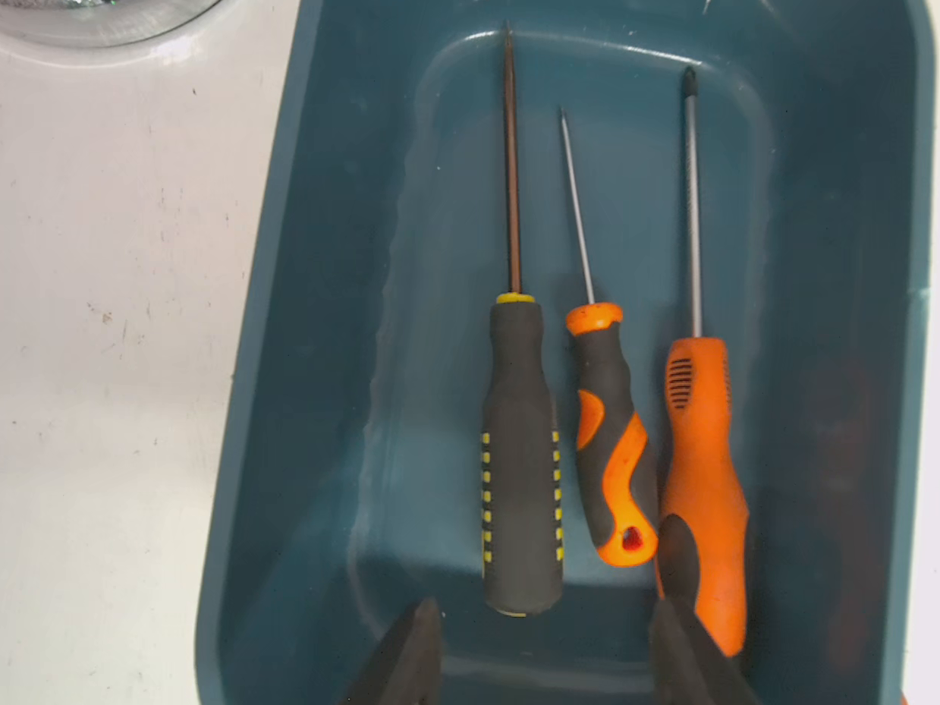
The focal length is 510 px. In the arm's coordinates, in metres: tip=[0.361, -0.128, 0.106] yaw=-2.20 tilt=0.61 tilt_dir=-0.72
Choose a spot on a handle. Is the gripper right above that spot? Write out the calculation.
Handle: at (616, 457)
Going straight down, the gripper lands at: (502, 523)
Error right in the picture ~ 0.035 m
Error up in the picture ~ 0.018 m
Picture right, in the arm's axes = (cos(yaw), sin(yaw)) = (cos(-2.20), sin(-2.20)) = (-0.589, -0.808)
Picture up, in the arm's axes = (-sin(yaw), cos(yaw)) = (0.808, -0.589)
Move = error right * picture right + error up * picture up = 0.035 * (-0.589, -0.808) + 0.018 * (0.808, -0.589) = (-0.006, -0.039) m
Target = tip + move = (0.361, -0.128) + (-0.006, -0.039) = (0.355, -0.167) m
Distance to move = sqrt((-0.006)**2 + (-0.039)**2) = 0.039 m
Lined up (within 0.02 m)? 0.039 >= 0.02, so no
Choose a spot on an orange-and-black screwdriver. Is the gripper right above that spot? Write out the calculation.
Orange-and-black screwdriver: at (702, 508)
Going straight down, the gripper lands at: (502, 523)
Error right in the picture ~ 0.061 m
Error up in the picture ~ 0.004 m
Picture right, in the arm's axes = (cos(yaw), sin(yaw)) = (cos(-2.20), sin(-2.20)) = (-0.589, -0.808)
Picture up, in the arm's axes = (-sin(yaw), cos(yaw)) = (0.808, -0.589)
Move = error right * picture right + error up * picture up = 0.061 * (-0.589, -0.808) + 0.004 * (0.808, -0.589) = (-0.033, -0.052) m
Target = tip + move = (0.361, -0.128) + (-0.033, -0.052) = (0.328, -0.180) m
Distance to move = sqrt((-0.033)**2 + (-0.052)**2) = 0.062 m
Lined up (within 0.02 m)? 0.062 >= 0.02, so no
